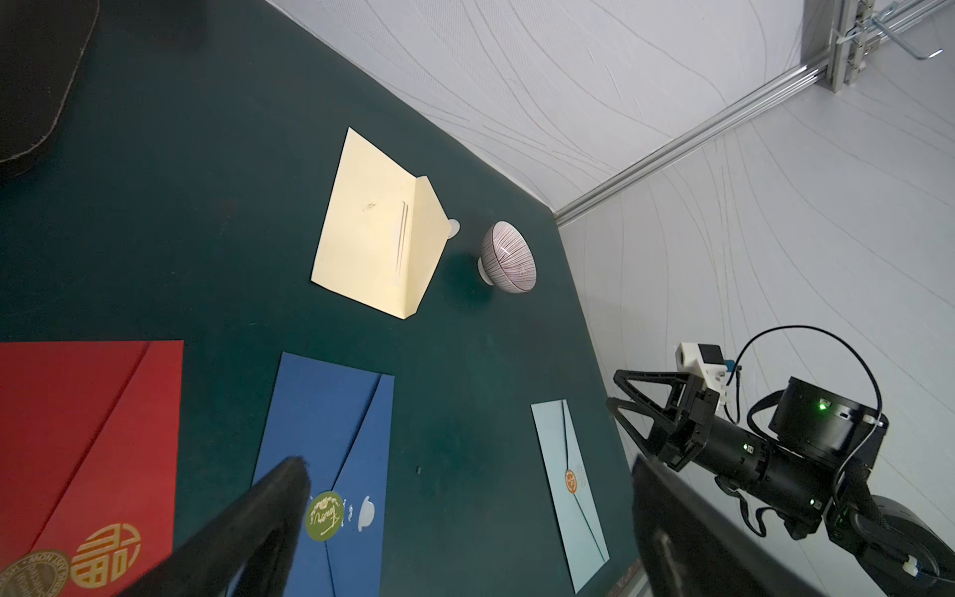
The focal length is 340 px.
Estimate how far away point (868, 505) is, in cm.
27.9
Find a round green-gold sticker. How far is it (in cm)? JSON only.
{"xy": [326, 508], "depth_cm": 25.6}
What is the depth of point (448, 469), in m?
0.353
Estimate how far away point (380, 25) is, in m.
0.464
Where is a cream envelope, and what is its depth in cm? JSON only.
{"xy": [386, 229], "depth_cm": 41.4}
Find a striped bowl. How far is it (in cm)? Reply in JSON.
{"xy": [495, 259], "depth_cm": 47.6}
